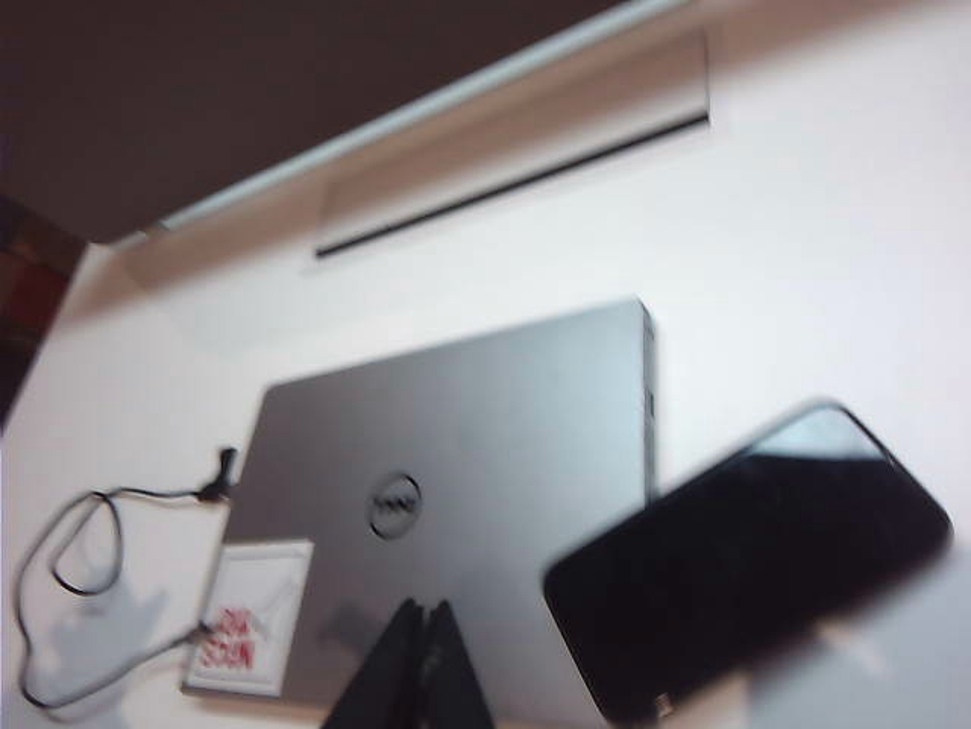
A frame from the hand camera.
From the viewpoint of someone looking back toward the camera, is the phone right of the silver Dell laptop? no
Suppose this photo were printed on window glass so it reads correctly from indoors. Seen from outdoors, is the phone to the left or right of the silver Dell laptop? left
